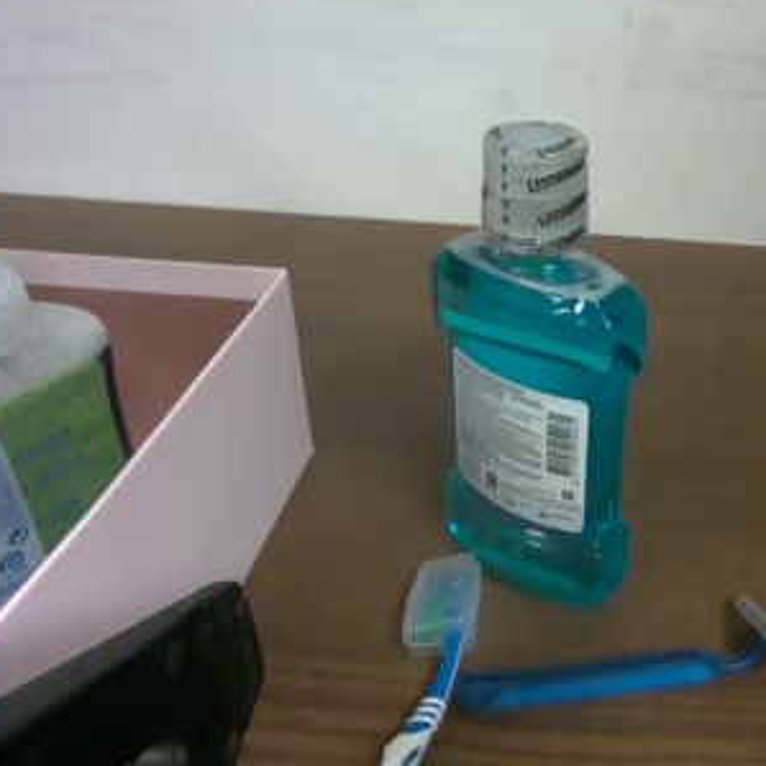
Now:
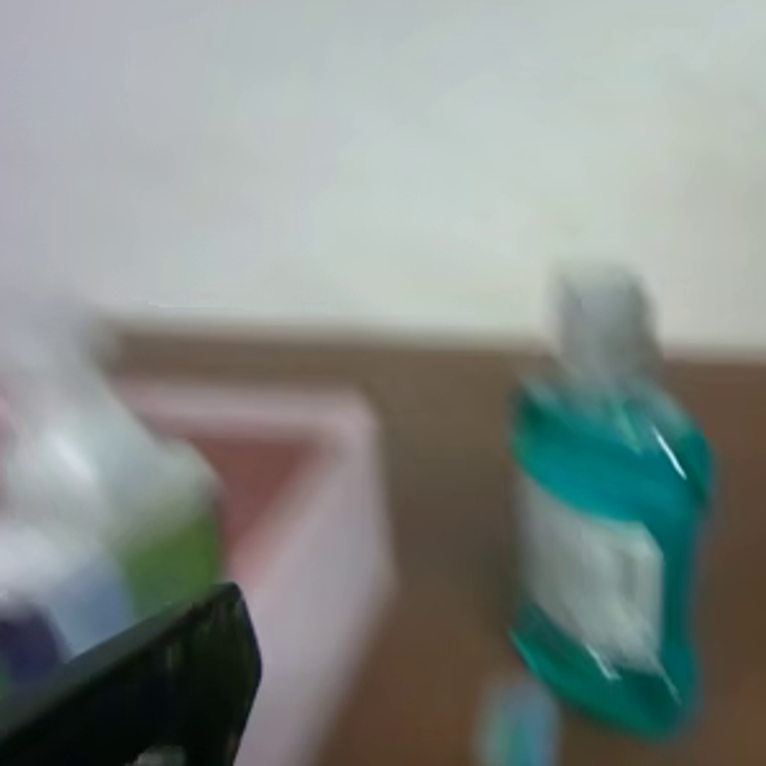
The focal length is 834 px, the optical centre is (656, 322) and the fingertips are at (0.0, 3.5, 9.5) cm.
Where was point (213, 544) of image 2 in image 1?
[109, 408]
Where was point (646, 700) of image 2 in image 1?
[574, 567]
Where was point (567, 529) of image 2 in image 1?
[490, 392]
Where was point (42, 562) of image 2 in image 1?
out of view
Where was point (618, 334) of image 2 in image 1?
[554, 193]
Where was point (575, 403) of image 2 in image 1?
[504, 262]
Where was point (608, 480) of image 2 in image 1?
[536, 339]
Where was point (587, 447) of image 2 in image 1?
[516, 305]
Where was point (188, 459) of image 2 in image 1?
[71, 312]
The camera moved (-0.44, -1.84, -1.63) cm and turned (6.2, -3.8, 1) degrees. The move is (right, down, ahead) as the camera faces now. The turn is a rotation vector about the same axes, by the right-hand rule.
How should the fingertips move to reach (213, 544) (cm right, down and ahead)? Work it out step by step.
In image 1: (109, 408)
Lens distortion: small
Corrected for the turn = (109, 408) rotated by (-6.2, 3.8, -1) degrees = (179, 504)
Shift in y = 504 − 544 = -40 px
Pixels from centre = 504 − 322 = 182 px
Depth = (focal length × move down − pixels from centre × move ahead) / shift = (834 × (-1.84) − 182 × (-1.63)) / (-40) = (-1534.56 − (-296.66)) / (-40) = -1237.9 / (-40) = 30.9 cm
Right of the camera ≈ -16.6 cm
Down from the camera ≈ 8.3 cm
From the fingertips = (right, down, depth) − fingertips = (-16.6, 8.3, 30.9) − (0.0, 3.5, 9.5) = (-16.6, 4.8, 21.4) cm
If I closed now, would that point be between the fingertips? no
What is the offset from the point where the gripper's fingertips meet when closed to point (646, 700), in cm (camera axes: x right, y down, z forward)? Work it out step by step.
In image 1: (574, 567)
Lens distortion: small, but the shift is too small to rely on once the turn is undone
Estimated depth ≈ 31.0 cm
Right of the camera = (x − centre x) × depth / focal length = (646 − 656) × 31.0 / 834 = -0.4 cm
Down from the camera = (y − centre y) × depth / focal length = (700 − 322) × 31.0 / 834 = 14.1 cm
From the fingertips = (right, down, depth) − fingertips = (-0.4, 14.1, 31.0) − (0.0, 3.5, 9.5) = (-0.4, 10.6, 21.5) cm
If I closed now, would that point be between the fingertips? no
